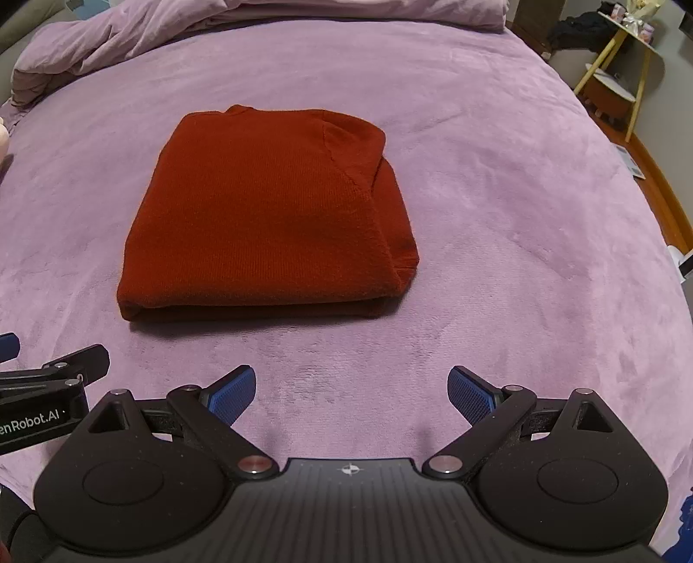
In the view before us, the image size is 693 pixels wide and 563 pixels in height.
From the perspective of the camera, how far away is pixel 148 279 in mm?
214

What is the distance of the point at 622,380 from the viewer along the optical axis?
0.210 meters

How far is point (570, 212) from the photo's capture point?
0.960 feet

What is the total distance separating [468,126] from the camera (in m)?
0.353

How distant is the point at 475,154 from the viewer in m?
0.328

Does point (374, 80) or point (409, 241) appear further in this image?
point (374, 80)

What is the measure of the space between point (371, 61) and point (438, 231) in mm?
378

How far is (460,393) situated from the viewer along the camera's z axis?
0.388 ft

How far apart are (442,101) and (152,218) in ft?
1.284

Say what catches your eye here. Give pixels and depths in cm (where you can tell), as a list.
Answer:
- yellow-legged side stand (619, 65)
- folded garment (269, 216): 22.5 cm

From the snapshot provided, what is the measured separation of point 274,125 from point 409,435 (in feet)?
0.974

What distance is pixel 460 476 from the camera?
0.176 ft

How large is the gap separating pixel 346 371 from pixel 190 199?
17.9 cm

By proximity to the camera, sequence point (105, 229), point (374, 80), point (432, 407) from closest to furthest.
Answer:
point (432, 407), point (105, 229), point (374, 80)

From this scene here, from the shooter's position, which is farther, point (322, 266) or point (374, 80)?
point (374, 80)

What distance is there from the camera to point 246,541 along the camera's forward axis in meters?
0.037

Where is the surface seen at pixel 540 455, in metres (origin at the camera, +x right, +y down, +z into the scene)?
(0.040, 0.033, 0.054)

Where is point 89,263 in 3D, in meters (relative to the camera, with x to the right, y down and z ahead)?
(-0.276, -0.037, 0.262)
